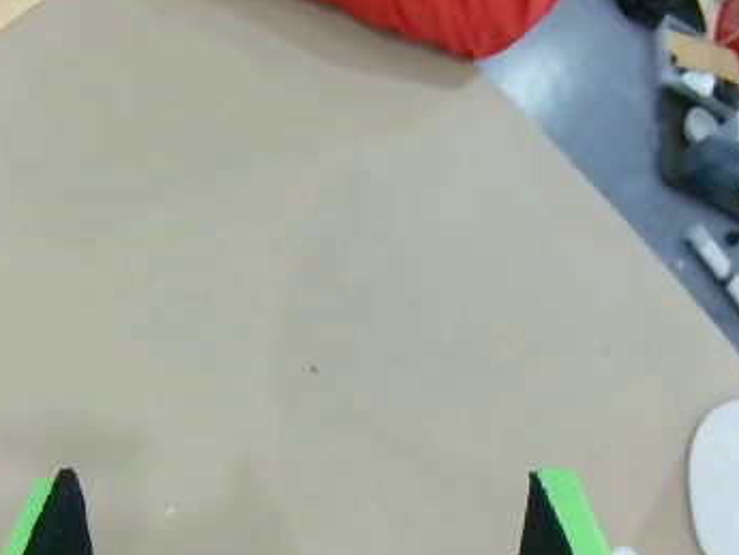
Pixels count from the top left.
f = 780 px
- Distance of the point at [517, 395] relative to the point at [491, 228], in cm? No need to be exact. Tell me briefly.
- I'd say 11 cm.
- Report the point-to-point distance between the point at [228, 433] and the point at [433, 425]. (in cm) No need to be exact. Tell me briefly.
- Around 12 cm.
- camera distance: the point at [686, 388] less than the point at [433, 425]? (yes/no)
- No
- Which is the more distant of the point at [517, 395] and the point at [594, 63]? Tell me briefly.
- That's the point at [594, 63].
